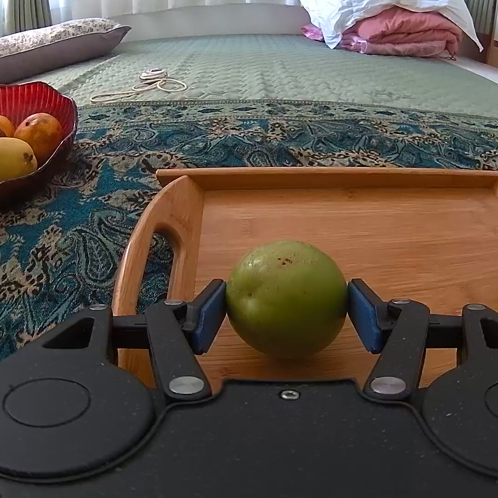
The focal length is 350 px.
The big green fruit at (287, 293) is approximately 2 inches in width.
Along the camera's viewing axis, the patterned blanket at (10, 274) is 8 inches out.
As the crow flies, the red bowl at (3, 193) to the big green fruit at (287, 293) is 12 inches.
